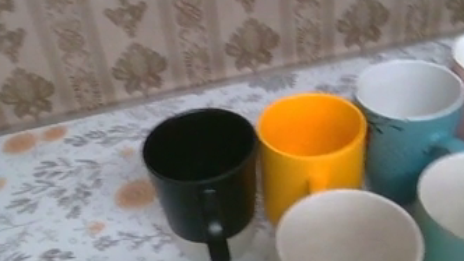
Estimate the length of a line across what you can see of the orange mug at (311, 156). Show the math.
True size ≈ 7.3 cm
Endpoints: (262, 161), (363, 152)
Apparent size = √((363 - 262)² + (161 - 152)²) = 101 px
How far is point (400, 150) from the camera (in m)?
0.41
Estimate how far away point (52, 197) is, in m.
0.54
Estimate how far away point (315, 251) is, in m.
0.37
